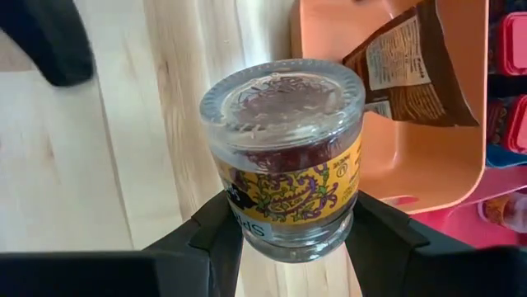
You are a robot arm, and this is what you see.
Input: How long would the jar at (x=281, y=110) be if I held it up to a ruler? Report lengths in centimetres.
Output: 6.1 cm
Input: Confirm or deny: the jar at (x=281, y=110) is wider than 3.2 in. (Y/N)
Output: N
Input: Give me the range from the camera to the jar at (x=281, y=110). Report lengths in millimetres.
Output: 64 mm
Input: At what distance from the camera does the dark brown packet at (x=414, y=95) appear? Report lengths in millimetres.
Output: 180 mm
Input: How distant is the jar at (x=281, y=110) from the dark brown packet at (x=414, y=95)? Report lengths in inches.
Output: 6.0 in
